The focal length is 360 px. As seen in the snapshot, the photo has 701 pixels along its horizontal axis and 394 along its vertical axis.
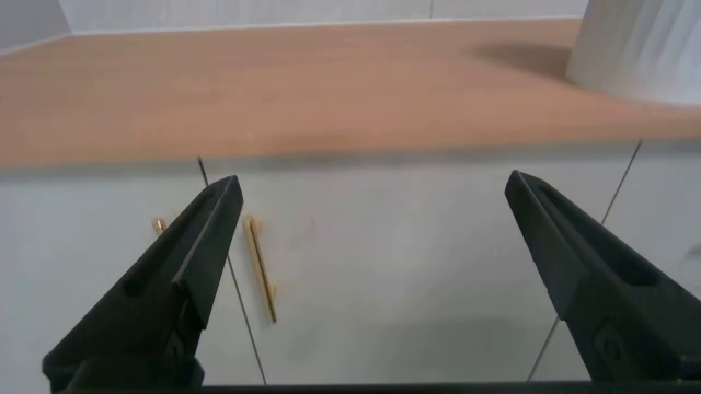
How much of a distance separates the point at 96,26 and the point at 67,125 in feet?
2.011

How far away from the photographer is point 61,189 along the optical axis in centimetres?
30.3

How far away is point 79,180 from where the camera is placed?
0.299 m

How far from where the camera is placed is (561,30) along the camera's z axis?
0.654 m

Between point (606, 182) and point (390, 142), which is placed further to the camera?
point (606, 182)

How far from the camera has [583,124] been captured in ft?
0.960

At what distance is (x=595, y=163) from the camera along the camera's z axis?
1.073 ft

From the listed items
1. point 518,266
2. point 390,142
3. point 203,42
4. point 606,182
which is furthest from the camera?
point 203,42

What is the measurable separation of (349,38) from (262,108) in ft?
1.204

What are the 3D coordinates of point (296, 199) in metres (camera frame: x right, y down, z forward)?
(-0.048, -0.002, 0.327)

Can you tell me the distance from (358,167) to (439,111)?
0.087m

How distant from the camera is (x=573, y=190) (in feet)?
1.131

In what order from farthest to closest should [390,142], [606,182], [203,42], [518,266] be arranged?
[203,42] > [518,266] > [606,182] > [390,142]

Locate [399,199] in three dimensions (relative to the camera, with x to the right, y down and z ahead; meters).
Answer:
(0.047, -0.002, 0.336)

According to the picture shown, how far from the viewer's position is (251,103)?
0.340 metres

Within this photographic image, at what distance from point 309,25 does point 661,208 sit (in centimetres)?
68.9

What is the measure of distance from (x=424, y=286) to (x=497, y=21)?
0.666 m

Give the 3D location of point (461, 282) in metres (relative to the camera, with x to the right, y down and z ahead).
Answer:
(0.132, 0.095, 0.417)

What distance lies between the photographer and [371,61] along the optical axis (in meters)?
0.467

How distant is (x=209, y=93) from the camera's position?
370 mm

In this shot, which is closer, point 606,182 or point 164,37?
point 606,182

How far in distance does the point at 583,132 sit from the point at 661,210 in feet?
0.550

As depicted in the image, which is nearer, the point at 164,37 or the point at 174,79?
the point at 174,79
